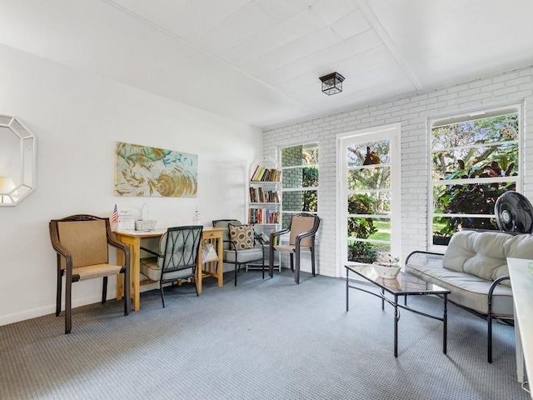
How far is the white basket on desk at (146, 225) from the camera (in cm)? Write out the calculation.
Opposite edges: (134, 225), (155, 225)
Physical span ≈ 27.0 cm
Span in the image = 155 − 134 = 21 px
Focal length ≈ 280 px
Depth = focal length × physical span ÷ span in the image = 280 × 27.0 ÷ 21 = 360.0 cm
